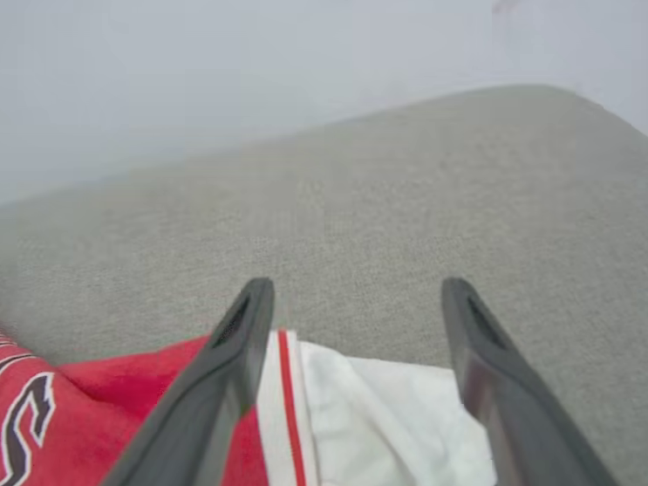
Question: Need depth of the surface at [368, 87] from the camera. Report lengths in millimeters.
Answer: Around 585mm.

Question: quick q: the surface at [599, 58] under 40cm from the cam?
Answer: no

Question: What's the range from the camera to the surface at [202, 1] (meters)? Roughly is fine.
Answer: It's about 0.50m away.

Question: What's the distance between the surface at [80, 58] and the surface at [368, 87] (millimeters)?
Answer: Roughly 353mm.

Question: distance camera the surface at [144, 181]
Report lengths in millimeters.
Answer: Roughly 394mm from the viewpoint.

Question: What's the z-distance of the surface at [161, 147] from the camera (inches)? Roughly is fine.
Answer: Somewhere near 24in.

